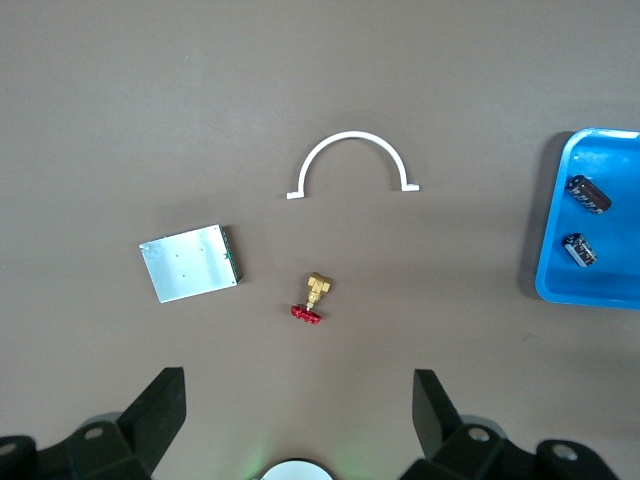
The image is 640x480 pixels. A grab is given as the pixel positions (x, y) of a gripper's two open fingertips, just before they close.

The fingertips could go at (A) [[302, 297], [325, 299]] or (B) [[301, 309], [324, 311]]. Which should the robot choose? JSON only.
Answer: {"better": "A", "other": "finger_hits_object"}

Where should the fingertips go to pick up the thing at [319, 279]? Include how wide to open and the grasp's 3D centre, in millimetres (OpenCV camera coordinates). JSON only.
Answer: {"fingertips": [[302, 291], [324, 300]], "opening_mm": 40, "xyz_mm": [-16, 84, 633]}

